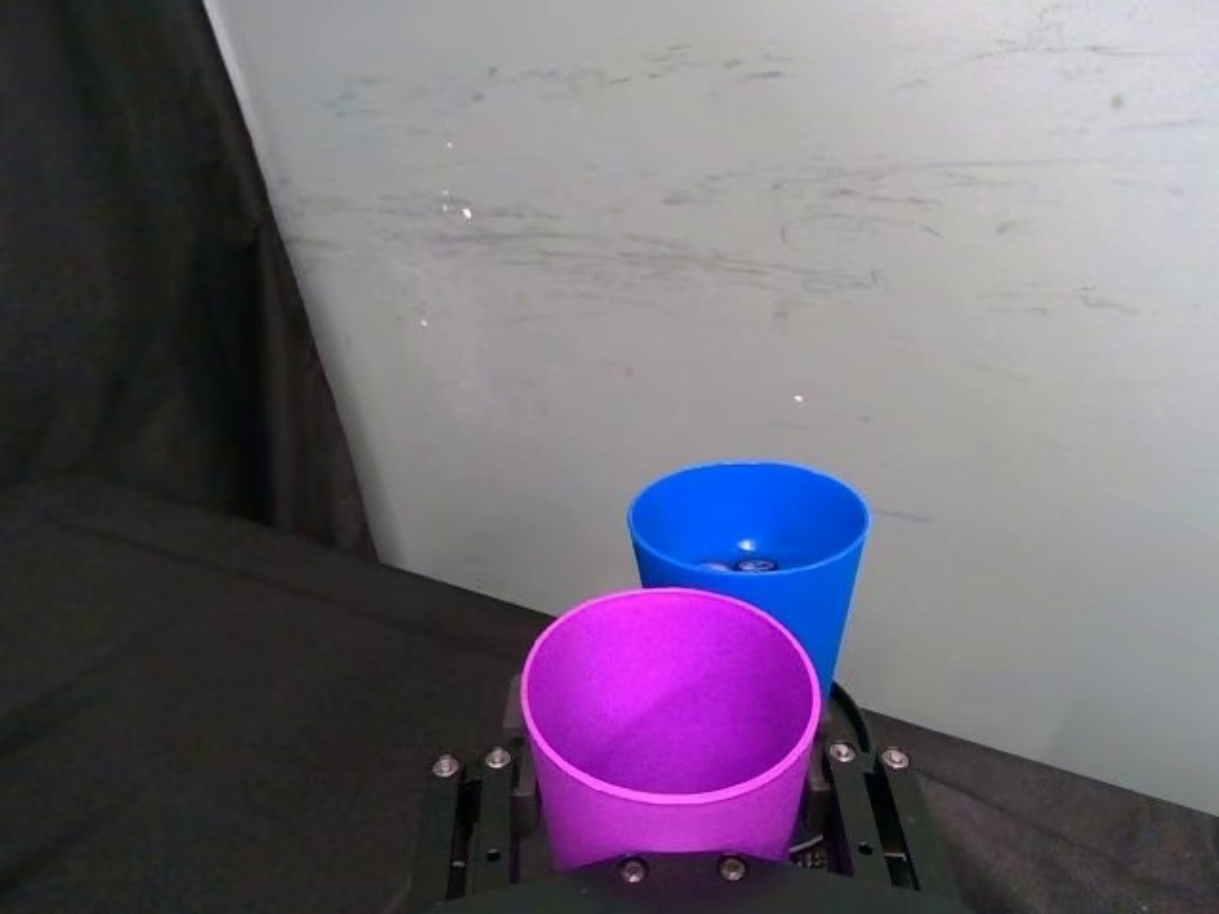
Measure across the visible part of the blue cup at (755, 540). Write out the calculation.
True span ≈ 6.4 cm
Edges: (654, 483), (850, 593)
Span in pixels = √((850 − 654)² + (593 − 483)²) = 225 px
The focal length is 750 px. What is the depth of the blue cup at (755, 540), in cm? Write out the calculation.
Depth = focal length × true span ÷ span in pixels = 750 × 6.4 ÷ 225 = 21.3 cm
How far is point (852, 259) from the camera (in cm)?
52.8
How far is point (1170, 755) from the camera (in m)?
0.565
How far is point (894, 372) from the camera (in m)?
0.547
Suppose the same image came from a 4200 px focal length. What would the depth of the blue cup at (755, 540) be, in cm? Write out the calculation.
Depth = focal length × true span ÷ span in pixels = 4200 × 6.4 ÷ 225 = 119.5 cm
